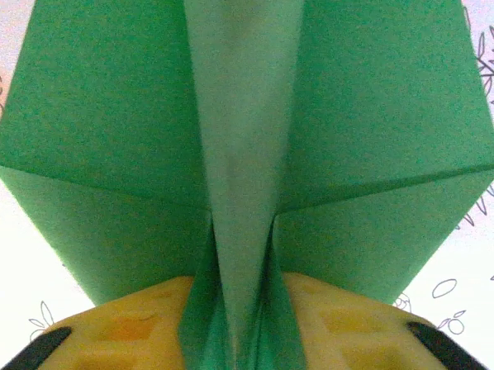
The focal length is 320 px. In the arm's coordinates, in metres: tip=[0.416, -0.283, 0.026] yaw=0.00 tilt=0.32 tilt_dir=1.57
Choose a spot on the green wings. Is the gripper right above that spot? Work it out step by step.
Green wings: at (97, 130)
Where the gripper would land: (238, 290)
Offset right in the picture ≈ -0.036 m
Offset up in the picture ≈ 0.047 m
Picture right, in the arm's axes = (cos(yaw), sin(yaw)) = (cos(0.00), sin(0.00)) = (1.000, 0.000)
Picture up, in the arm's axes = (-sin(yaw), cos(yaw)) = (0.000, 1.000)
Move = offset right · picture right + offset up · picture up = -0.036 · (1.000, 0.000) + 0.047 · (0.000, 1.000) = (-0.036, 0.047) m
Target = tip + move = (0.416, -0.283) + (-0.036, 0.047) = (0.380, -0.236) m
Distance to move = √((-0.036)² + 0.047²) = 0.059 m
Lined up (within 0.02 m)? 0.059 ≥ 0.02, so no
